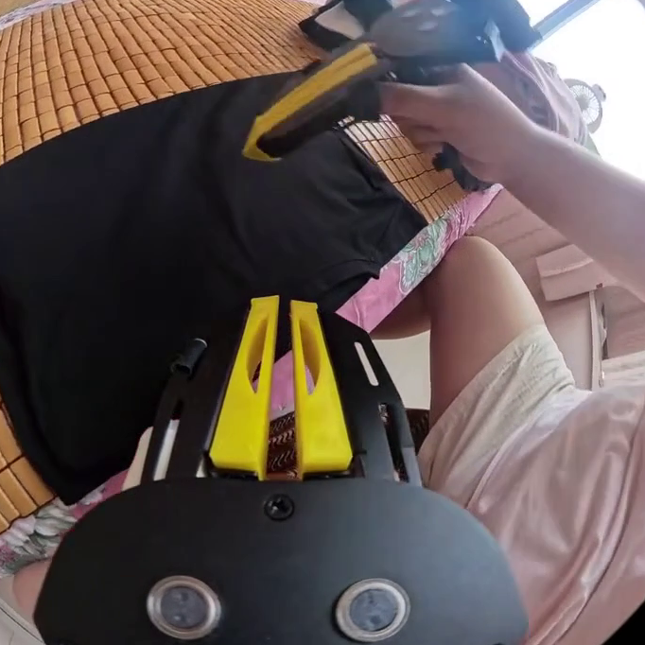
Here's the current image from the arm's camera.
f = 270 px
What distance is pixel (x=159, y=181) from the camera at? Measure in cm. Answer: 17.4 cm
Is the separation between pixel (x=439, y=486) and the camera under 20 cm? Write 1 for yes and 0 for no. Answer: 0
Need the farther of pixel (x=103, y=482) and pixel (x=243, y=194) from the camera. Answer: Pixel (x=243, y=194)
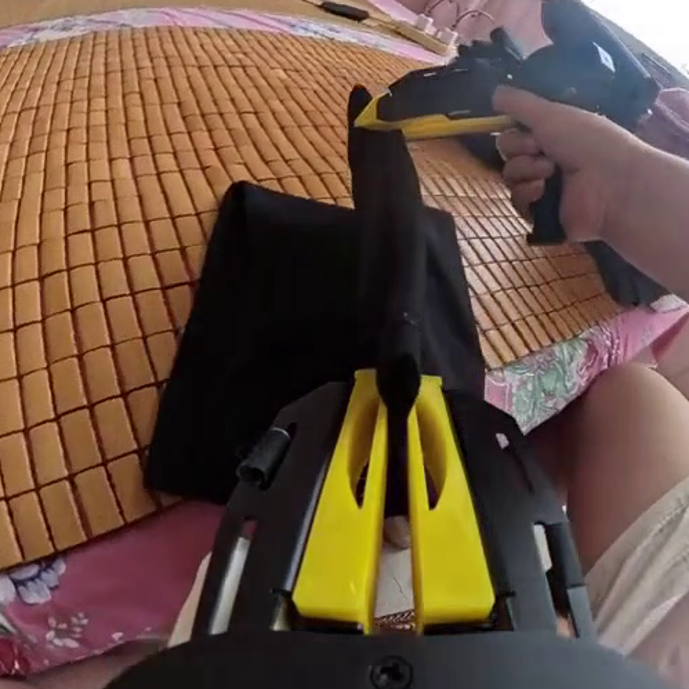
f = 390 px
What distance is pixel (x=475, y=180) from the camera at? Measure in cm. Answer: 50.3 cm
Is the separation between pixel (x=251, y=495) and the camera under 10 cm? Write 1 for yes and 0 for no. Answer: 1
Need the farther of pixel (x=97, y=267) and pixel (x=207, y=136) from the camera. Answer: Pixel (x=207, y=136)
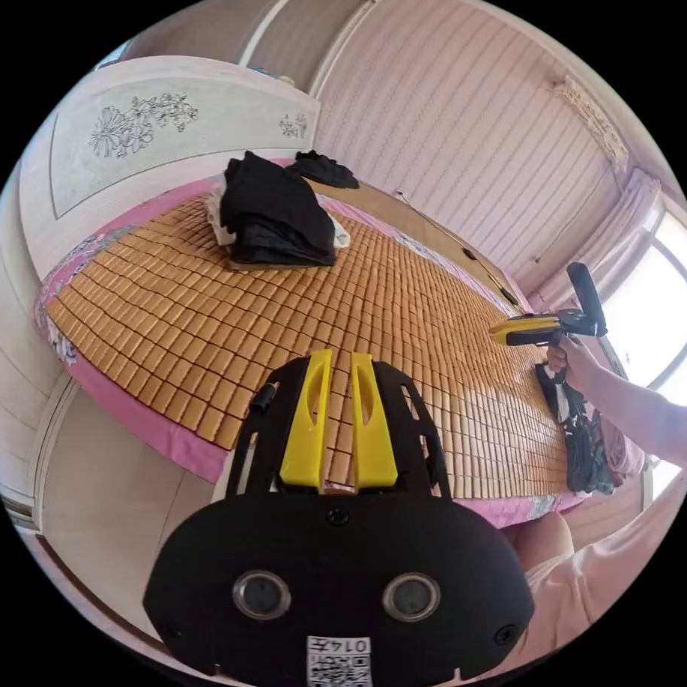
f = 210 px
What distance is pixel (x=467, y=392) from the camera at? Measure in cm. Answer: 38.6 cm
Is the separation between pixel (x=273, y=443) and the camera under 4.1 cm? Write 1 for yes and 0 for no. Answer: 0
Need the farther of pixel (x=353, y=171) and pixel (x=258, y=347) from the camera. Answer: Pixel (x=353, y=171)
